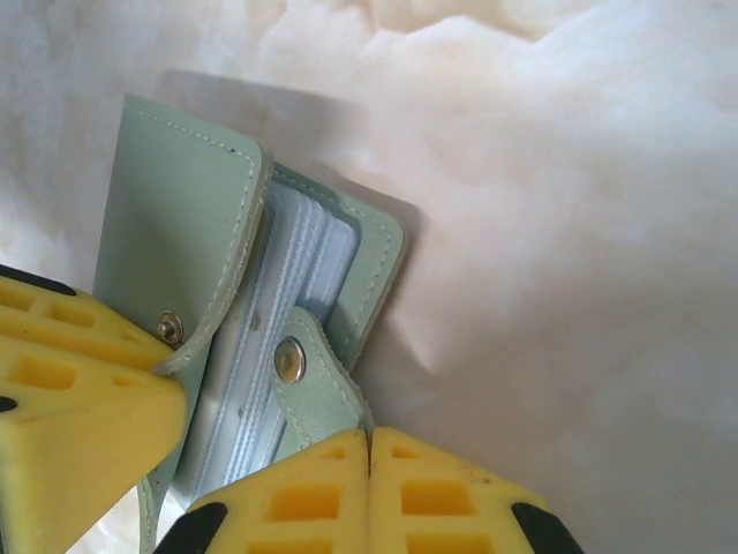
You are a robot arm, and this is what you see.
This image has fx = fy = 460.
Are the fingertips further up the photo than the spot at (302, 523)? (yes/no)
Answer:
Yes.
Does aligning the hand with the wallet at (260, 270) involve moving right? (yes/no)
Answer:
no
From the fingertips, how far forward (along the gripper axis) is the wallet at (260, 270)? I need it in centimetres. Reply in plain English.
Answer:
Around 2.4 cm to go.
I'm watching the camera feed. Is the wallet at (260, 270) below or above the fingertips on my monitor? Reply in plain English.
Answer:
In the camera image, the wallet at (260, 270) is above the fingertips.
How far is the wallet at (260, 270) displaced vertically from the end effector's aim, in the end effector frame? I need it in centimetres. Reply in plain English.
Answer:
Roughly 3.0 cm up.
